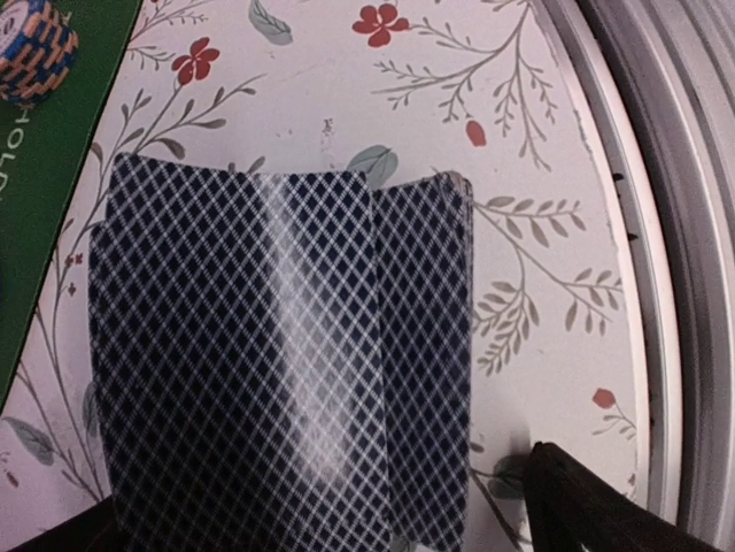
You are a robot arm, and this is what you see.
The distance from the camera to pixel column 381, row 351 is 9.1 centimetres.
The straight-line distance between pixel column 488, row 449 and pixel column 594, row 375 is 3.8 centimetres.
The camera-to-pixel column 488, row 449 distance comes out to 9.8 centimetres.
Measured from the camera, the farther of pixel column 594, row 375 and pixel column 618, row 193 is pixel column 618, row 193.
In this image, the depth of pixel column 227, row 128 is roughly 10.8 centimetres.
